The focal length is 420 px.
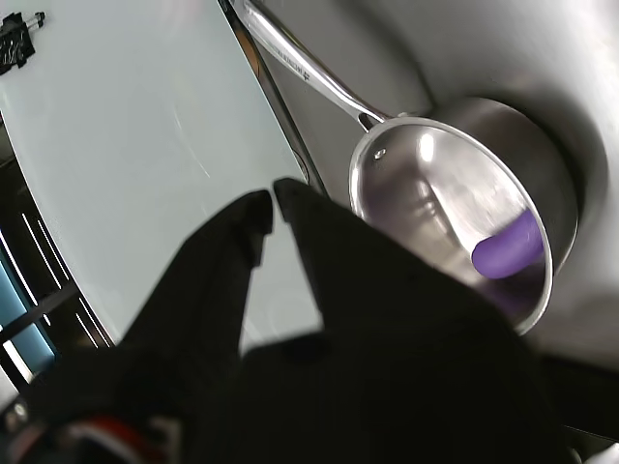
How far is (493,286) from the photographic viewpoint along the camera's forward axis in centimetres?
38.5

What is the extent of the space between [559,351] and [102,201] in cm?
60.3

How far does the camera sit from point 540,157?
0.262 metres

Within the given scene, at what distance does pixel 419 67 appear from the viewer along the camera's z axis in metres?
0.369

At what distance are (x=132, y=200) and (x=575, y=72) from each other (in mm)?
529

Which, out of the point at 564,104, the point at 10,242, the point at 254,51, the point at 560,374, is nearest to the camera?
the point at 564,104

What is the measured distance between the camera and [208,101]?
1.848ft

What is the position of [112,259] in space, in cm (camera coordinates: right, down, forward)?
(-25.0, 3.3, 51.5)

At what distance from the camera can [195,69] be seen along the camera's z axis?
0.549m

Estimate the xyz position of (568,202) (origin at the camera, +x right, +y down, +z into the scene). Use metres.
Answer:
(0.213, -0.026, 0.272)

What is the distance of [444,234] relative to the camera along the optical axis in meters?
0.429

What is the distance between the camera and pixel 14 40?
385 mm

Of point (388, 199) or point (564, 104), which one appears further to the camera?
point (388, 199)

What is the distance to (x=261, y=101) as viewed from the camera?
60.4 centimetres

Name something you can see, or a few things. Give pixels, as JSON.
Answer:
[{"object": "pan", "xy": [386, 145]}]

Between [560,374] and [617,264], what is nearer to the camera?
[617,264]

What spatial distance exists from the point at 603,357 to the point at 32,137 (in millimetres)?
738

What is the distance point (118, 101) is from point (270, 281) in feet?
1.110
